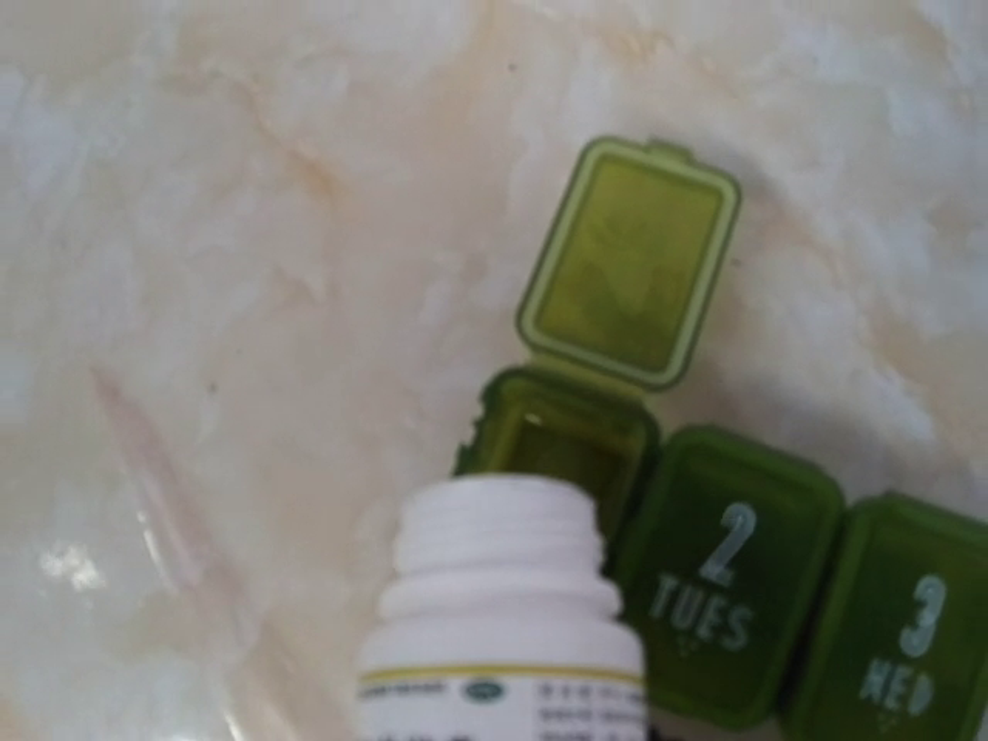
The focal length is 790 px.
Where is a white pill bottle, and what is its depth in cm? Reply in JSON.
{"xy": [499, 644], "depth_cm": 7.6}
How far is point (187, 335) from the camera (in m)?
0.16
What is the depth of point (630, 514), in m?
0.12
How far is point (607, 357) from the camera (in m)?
0.12
